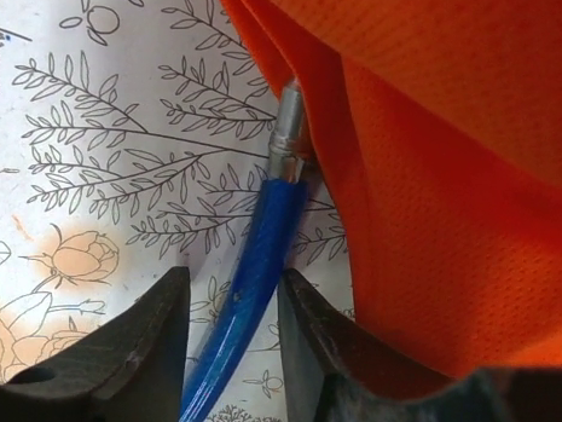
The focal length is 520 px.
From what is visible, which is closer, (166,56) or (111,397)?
(111,397)

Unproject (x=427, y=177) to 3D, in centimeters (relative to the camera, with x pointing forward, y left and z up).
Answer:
(9.1, -2.5, 0.6)

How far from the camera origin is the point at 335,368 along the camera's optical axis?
7.8cm

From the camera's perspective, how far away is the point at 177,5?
116mm

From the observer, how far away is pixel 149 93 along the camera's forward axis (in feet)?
0.408

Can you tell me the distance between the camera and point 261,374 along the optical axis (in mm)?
172

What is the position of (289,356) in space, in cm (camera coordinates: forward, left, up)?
(11.5, -0.2, -3.2)

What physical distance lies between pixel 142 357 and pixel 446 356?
0.192 ft

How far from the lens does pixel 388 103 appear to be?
91 mm

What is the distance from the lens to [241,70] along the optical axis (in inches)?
4.92

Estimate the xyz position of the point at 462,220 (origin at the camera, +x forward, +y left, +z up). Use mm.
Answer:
(91, -30, -2)

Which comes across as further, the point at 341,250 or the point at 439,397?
the point at 341,250

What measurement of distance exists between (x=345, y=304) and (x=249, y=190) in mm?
49

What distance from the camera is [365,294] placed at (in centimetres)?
12.0

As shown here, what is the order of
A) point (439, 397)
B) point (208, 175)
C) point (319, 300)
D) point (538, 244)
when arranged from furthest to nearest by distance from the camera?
point (208, 175) → point (319, 300) → point (538, 244) → point (439, 397)

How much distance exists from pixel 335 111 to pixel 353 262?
0.123 feet

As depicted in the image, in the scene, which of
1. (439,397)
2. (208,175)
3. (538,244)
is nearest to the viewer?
(439,397)

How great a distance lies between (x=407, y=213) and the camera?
0.316 feet

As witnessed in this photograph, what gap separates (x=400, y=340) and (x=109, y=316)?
0.290ft

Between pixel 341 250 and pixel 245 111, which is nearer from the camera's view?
pixel 245 111

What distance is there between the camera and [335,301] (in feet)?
0.529

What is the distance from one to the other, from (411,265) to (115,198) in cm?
7.8
